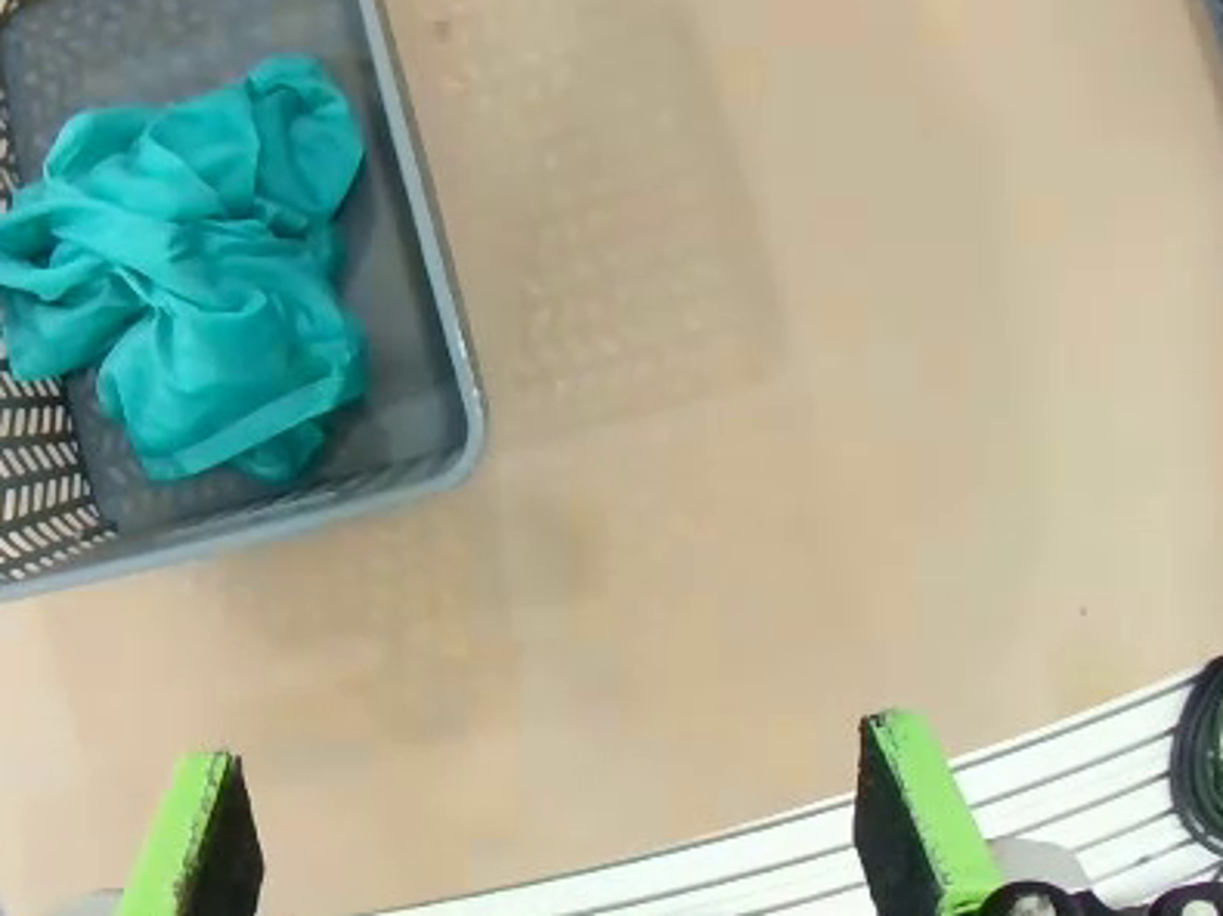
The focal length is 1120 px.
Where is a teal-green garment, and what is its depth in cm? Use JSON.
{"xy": [184, 270], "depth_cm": 40.4}
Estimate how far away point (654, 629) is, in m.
0.515
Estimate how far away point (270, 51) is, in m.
0.519
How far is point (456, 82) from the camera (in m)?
0.518
